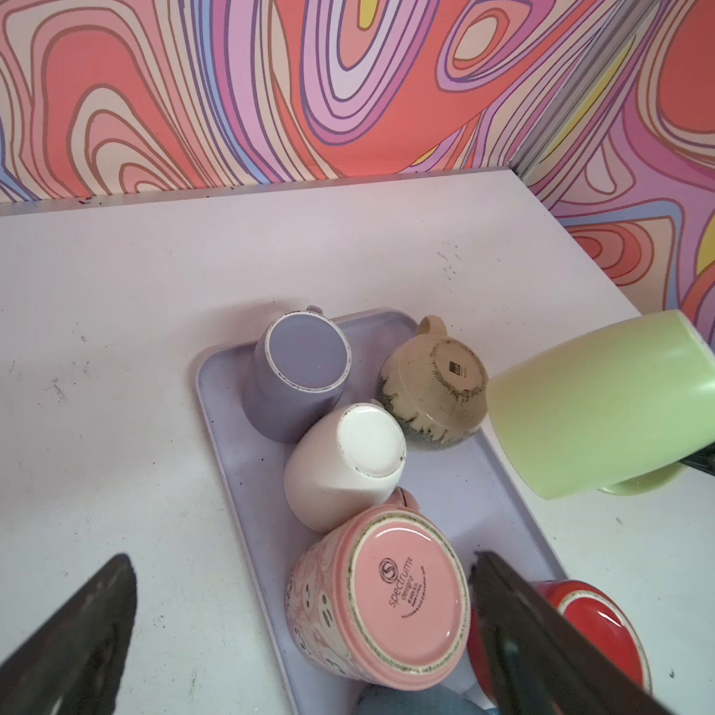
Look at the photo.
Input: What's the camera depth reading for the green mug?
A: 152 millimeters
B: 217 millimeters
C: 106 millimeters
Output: B
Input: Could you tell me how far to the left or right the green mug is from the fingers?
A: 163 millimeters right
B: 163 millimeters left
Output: A
